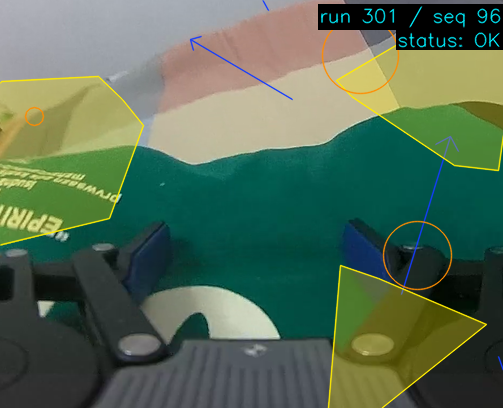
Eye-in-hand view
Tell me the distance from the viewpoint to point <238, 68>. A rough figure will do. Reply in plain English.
The camera is separated from point <238, 68> by 39 centimetres.

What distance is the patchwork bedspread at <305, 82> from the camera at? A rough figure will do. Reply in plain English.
The distance between the lens and the patchwork bedspread at <305, 82> is 33 centimetres.

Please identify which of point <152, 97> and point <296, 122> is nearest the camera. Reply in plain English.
Measured from the camera, the closer of point <152, 97> and point <296, 122> is point <296, 122>.

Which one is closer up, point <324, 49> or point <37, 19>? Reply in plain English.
Of point <324, 49> and point <37, 19>, nearest the camera position is point <324, 49>.

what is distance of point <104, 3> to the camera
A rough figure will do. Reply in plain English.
Point <104, 3> is at a depth of 131 centimetres.

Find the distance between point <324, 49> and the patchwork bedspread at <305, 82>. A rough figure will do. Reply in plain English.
The distance from point <324, 49> to the patchwork bedspread at <305, 82> is 5 centimetres.

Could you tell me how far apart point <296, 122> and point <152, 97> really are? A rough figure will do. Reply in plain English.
The 3D distance between point <296, 122> and point <152, 97> comes to 21 centimetres.

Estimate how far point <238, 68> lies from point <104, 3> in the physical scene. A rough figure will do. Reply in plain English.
The actual distance between point <104, 3> and point <238, 68> is close to 123 centimetres.

